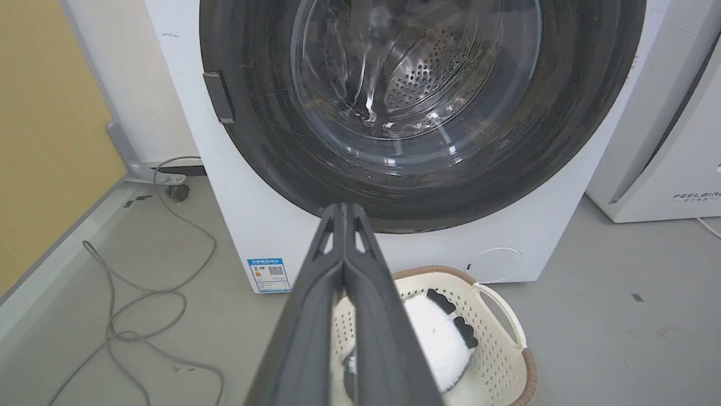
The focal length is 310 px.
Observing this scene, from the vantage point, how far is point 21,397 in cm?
53.4

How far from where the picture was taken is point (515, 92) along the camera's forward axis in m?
0.415

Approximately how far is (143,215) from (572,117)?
1.129 m

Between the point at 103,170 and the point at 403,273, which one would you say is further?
the point at 103,170

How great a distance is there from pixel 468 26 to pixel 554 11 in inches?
3.76

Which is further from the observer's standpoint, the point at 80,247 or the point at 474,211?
the point at 80,247

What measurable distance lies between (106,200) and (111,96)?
32.8 centimetres

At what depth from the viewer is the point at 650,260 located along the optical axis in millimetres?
733

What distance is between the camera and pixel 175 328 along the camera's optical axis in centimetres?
64.7

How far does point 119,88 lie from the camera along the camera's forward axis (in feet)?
2.949

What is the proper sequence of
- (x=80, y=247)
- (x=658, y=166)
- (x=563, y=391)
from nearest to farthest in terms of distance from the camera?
(x=563, y=391), (x=658, y=166), (x=80, y=247)

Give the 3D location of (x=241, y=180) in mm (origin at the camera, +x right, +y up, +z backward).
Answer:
(-188, 35, -475)

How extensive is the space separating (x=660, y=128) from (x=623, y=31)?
519 mm

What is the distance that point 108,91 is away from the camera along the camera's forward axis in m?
0.901

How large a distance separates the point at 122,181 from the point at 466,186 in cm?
108.7

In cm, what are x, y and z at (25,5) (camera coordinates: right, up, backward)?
(-79.6, 46.8, -63.4)

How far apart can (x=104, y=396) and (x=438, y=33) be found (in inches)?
32.80

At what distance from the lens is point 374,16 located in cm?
37.8

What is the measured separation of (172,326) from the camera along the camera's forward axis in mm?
652

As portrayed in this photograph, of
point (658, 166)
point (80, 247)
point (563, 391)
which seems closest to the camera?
point (563, 391)

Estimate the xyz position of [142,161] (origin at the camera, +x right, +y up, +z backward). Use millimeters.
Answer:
(-780, 147, -1056)

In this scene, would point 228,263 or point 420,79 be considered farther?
point 228,263

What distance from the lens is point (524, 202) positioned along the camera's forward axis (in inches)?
20.64
